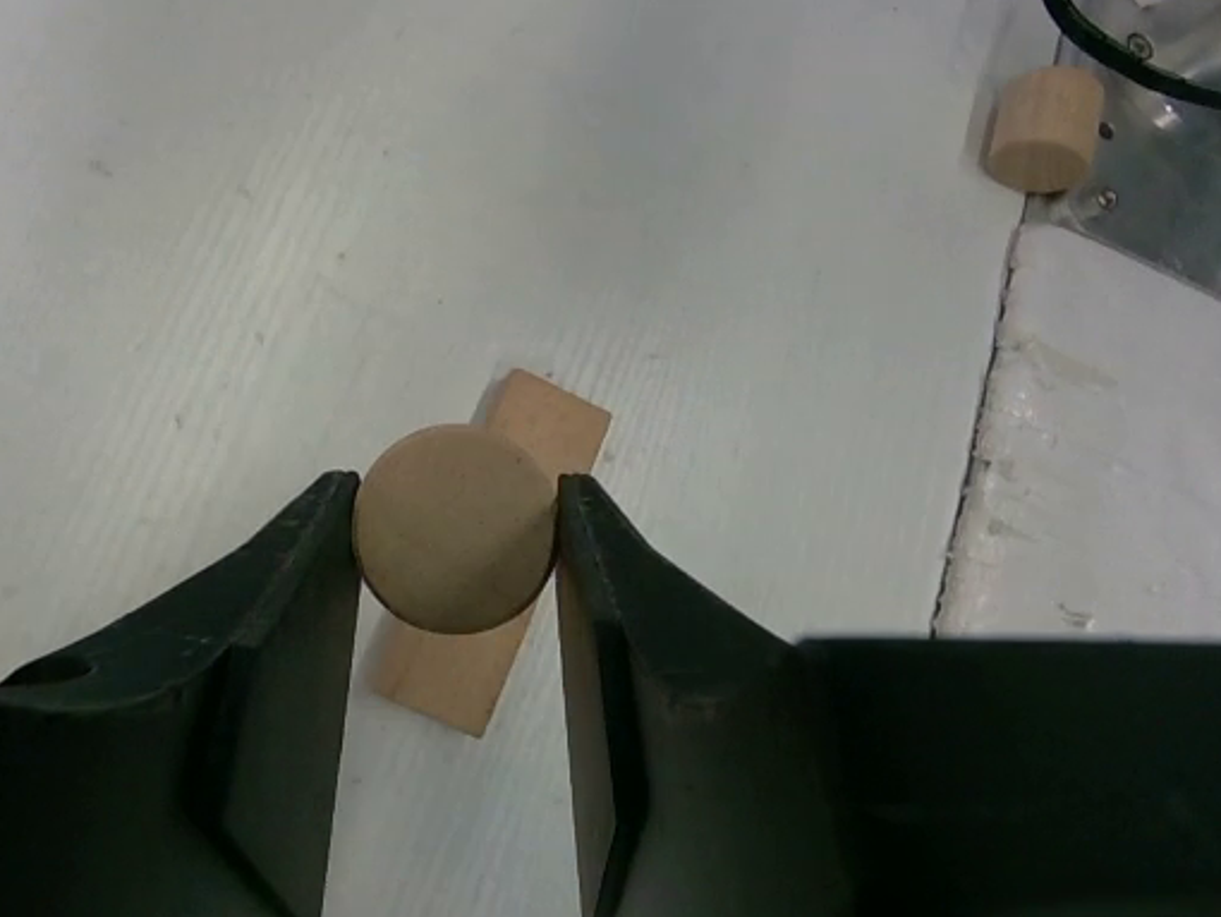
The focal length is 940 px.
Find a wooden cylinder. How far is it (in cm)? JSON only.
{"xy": [1042, 147], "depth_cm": 29.8}
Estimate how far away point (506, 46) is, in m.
0.29
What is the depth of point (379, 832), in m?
0.23
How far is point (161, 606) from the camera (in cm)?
9.2
